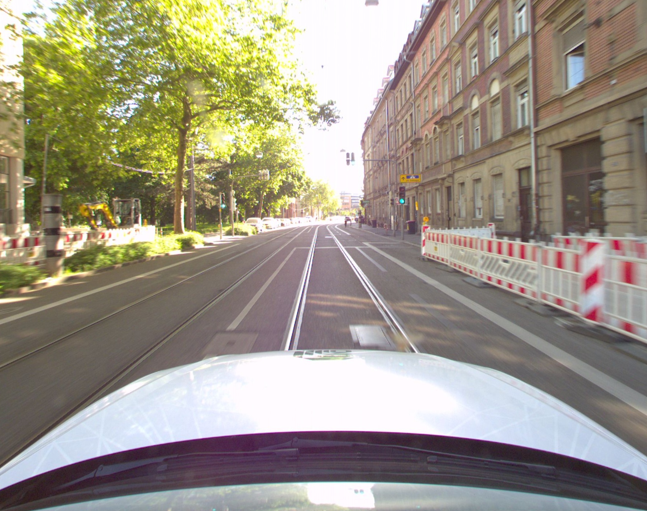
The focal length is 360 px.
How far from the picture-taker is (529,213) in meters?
13.7

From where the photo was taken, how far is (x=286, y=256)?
46.0 feet

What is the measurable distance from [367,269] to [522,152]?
26.6ft

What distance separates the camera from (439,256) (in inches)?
439

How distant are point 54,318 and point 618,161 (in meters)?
12.8

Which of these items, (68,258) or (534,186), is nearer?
(68,258)

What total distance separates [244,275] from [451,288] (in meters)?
5.21

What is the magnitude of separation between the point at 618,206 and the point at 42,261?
16.2m

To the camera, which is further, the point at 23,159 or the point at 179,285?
the point at 23,159

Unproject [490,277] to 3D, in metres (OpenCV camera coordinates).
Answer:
(3.51, 0.43, 7.71)

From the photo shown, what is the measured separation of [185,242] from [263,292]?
41.0 feet

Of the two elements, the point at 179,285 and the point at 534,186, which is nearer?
the point at 179,285

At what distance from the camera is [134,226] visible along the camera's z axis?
18.4 meters

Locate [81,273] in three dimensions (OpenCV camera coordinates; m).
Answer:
(-6.98, 0.50, 10.29)

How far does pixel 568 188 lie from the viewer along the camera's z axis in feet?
38.1

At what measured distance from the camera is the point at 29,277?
8.47 meters

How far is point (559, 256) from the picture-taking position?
5490 mm

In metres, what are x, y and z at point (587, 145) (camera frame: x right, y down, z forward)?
(7.97, -3.28, 10.58)

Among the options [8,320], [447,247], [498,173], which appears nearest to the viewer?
[8,320]

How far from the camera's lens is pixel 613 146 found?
359 inches

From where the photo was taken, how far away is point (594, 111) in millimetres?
9572

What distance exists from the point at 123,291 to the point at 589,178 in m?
13.0

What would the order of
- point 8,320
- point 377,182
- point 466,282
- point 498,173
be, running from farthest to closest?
point 377,182 > point 498,173 > point 466,282 > point 8,320
